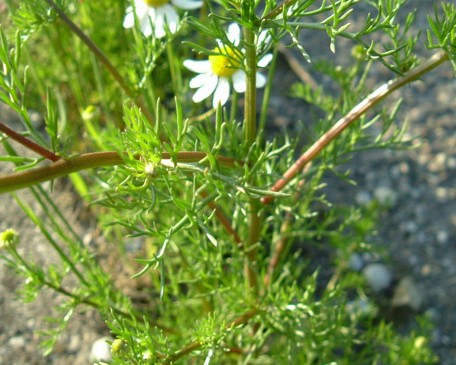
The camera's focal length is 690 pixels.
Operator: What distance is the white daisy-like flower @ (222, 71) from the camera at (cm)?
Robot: ~17.5 cm
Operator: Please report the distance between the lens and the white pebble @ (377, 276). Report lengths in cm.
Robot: ~27.8 cm
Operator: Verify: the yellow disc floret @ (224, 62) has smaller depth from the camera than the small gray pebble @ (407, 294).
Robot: yes
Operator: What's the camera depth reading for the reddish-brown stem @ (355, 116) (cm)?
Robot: ~16.4 cm
